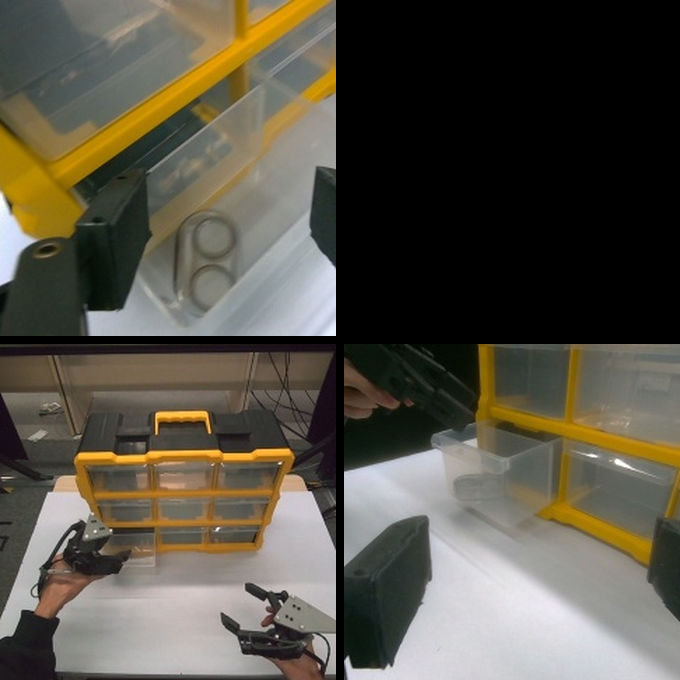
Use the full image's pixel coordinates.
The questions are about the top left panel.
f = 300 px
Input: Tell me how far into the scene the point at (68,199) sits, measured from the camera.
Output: 14.3cm, roughly.
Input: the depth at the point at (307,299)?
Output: The depth is 19.0cm.
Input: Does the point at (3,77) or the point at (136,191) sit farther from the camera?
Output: The point at (3,77) is further away.
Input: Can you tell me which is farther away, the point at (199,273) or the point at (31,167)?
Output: The point at (199,273) sits farther back.
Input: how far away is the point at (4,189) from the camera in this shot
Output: The depth is 12.4cm.
